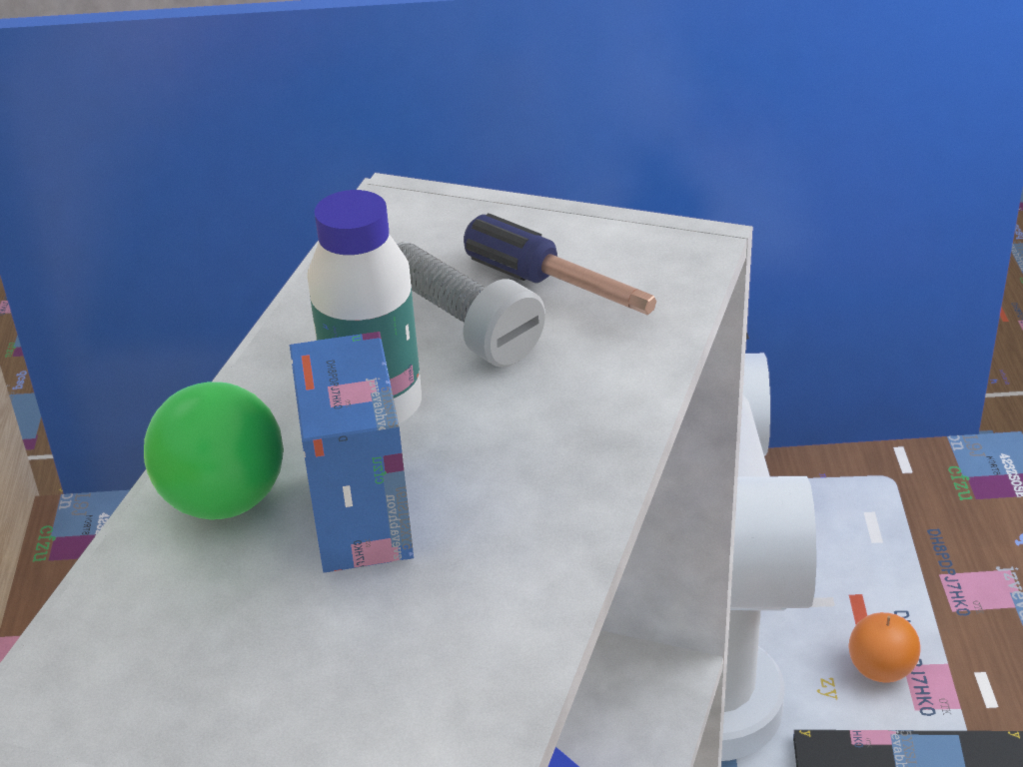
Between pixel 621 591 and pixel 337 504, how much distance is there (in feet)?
1.368

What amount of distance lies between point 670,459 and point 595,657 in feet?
0.533

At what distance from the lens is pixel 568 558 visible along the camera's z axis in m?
0.656

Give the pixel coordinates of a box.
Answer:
[352, 451]

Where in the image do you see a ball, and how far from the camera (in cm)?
(213,450), 64.6 cm

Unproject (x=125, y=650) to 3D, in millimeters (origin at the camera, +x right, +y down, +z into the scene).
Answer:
(-148, 103, 627)

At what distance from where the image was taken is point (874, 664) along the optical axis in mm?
1392

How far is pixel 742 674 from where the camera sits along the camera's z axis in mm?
1339

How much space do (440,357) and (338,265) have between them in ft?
0.332

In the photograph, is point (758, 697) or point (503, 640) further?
point (758, 697)

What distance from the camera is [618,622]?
1037mm

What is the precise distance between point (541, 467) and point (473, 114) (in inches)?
36.36

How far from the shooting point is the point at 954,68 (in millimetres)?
1568

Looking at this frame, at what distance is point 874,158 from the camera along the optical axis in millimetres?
1626

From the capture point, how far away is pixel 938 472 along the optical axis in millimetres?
1632

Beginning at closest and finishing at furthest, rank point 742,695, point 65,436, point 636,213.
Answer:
point 636,213
point 742,695
point 65,436

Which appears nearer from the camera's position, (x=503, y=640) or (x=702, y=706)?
(x=503, y=640)

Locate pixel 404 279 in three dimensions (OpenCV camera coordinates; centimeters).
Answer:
(-4.5, -4.4, 69.0)

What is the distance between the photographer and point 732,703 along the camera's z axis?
1355 mm
